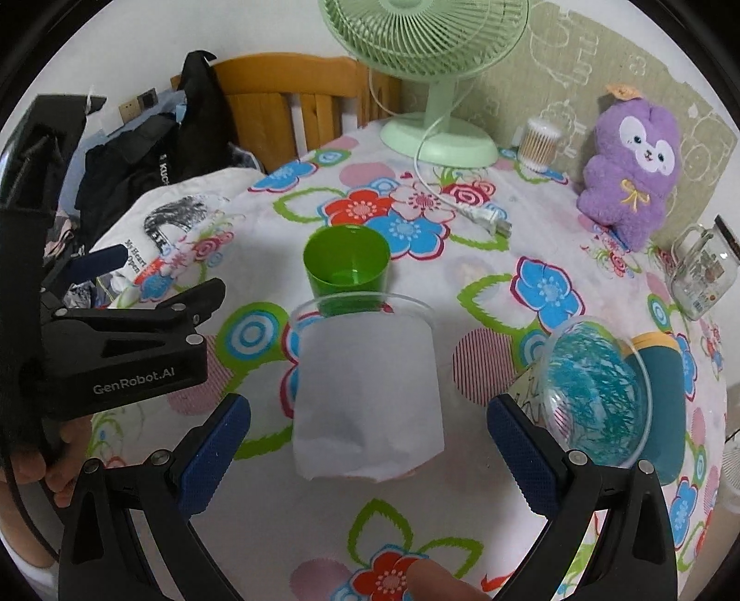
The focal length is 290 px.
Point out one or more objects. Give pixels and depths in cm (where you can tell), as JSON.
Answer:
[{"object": "green fan", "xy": [435, 60]}, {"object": "teal bottle", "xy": [666, 398]}, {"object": "white paper sleeve", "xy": [368, 393], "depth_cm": 10.4}, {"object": "green cup", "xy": [347, 271], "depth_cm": 20.4}]

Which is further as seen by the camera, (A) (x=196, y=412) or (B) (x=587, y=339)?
(A) (x=196, y=412)

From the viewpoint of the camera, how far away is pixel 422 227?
0.25 m

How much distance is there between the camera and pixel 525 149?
0.32m

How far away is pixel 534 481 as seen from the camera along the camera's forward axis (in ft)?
0.22

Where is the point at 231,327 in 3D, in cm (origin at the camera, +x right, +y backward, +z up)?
(-10.0, -19.1, -0.8)

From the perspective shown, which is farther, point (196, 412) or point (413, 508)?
point (196, 412)

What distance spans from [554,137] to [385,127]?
0.25 m

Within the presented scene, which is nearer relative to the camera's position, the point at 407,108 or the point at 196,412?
the point at 196,412

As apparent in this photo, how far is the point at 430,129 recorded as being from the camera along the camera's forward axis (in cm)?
30.5

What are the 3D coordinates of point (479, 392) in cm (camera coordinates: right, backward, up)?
(7.0, -16.7, -4.9)

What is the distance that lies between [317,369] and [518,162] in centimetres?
42.1

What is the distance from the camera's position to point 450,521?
0.12 metres

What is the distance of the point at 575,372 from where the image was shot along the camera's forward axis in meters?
0.14

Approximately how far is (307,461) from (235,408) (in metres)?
0.04

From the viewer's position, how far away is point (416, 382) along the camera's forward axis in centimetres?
11.3

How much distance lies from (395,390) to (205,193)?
0.54 m

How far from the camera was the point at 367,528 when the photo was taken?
12.5 centimetres
